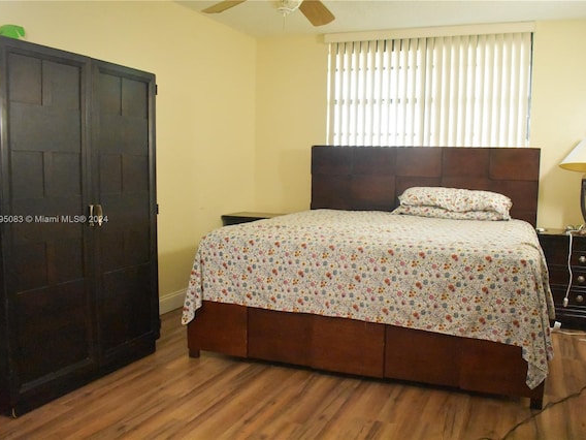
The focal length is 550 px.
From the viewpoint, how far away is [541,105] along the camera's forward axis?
4575 mm

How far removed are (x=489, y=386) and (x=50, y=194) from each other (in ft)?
7.73

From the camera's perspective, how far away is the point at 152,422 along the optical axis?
2523 millimetres

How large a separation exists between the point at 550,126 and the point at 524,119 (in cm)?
22

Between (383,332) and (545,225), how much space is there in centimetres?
244

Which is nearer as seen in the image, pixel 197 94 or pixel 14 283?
pixel 14 283

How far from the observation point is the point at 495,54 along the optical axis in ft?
15.4

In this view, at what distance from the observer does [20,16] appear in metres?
3.05

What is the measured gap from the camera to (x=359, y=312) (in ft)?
9.66

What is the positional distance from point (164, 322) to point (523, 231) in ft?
8.56

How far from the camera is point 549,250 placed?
4.13 meters

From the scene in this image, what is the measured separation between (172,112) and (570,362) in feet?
10.8

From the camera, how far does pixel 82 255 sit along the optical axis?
2866 millimetres

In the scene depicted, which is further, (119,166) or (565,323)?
(565,323)

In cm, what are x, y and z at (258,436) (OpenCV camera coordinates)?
(-15, 95, 240)

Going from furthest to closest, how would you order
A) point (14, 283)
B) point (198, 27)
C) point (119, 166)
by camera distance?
1. point (198, 27)
2. point (119, 166)
3. point (14, 283)

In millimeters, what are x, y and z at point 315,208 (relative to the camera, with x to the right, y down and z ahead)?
(209, -112, 5137)

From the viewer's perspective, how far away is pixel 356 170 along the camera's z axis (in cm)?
499

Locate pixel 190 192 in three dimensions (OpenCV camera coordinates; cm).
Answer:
(-86, -23, 460)

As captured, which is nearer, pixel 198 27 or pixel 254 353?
pixel 254 353

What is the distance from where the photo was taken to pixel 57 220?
8.89 ft

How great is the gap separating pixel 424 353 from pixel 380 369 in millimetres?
265

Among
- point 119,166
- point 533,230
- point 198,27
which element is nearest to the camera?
point 119,166
